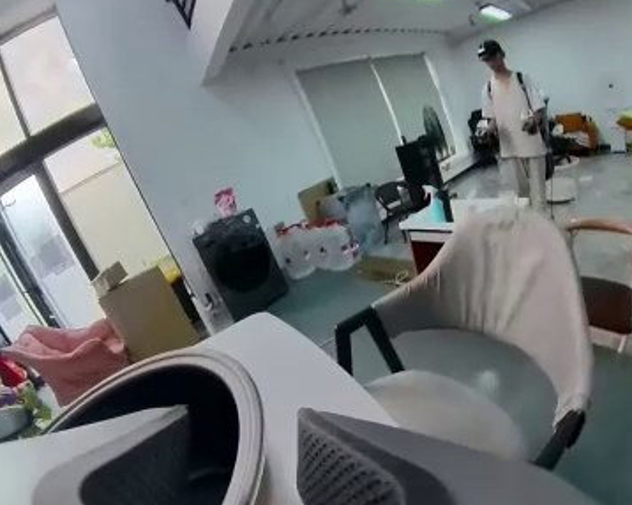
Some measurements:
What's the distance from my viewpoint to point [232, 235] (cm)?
215.0 centimetres.
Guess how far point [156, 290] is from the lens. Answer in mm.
Approximately 1739 millimetres.
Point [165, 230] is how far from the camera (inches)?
The depth is 104.1 inches.
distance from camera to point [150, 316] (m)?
That's 1.690 metres.
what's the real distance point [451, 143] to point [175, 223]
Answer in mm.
Estimated: 5440 millimetres.
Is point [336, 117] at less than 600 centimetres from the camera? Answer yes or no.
Yes
